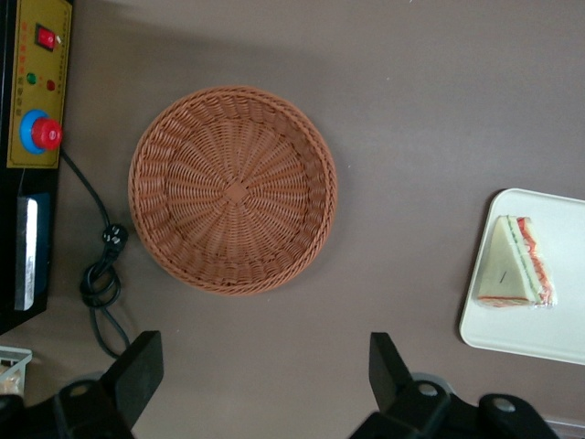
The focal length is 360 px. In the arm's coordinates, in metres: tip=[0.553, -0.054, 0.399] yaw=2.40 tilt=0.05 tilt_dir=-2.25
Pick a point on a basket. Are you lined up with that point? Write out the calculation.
Basket: at (233, 189)
Going straight down, the gripper lands at: (286, 230)
Offset right in the picture ≈ -0.080 m
Offset up in the picture ≈ 0.064 m
Picture right, in the arm's axes = (cos(yaw), sin(yaw)) = (cos(2.40), sin(2.40)) = (-0.737, 0.675)
Picture up, in the arm's axes = (-sin(yaw), cos(yaw)) = (-0.675, -0.737)
Move = offset right × picture right + offset up × picture up = -0.080 × (-0.737, 0.675) + 0.064 × (-0.675, -0.737) = (0.016, -0.101) m
Target = tip + move = (0.553, -0.054) + (0.016, -0.101) = (0.569, -0.155) m
Distance to move = √(0.016² + (-0.101)²) = 0.102 m
Lined up (within 0.02 m)? 0.102 ≥ 0.02, so no
